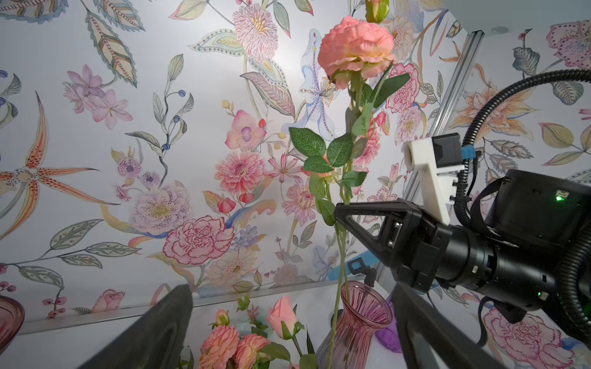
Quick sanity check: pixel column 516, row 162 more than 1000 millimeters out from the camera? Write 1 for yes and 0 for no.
0
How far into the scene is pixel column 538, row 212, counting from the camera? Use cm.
18.4 centimeters
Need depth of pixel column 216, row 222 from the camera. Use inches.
20.5 inches
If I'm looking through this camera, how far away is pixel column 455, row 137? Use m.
0.199 meters
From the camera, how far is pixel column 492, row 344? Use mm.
608 millimeters
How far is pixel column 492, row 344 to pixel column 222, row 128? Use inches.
37.1 inches
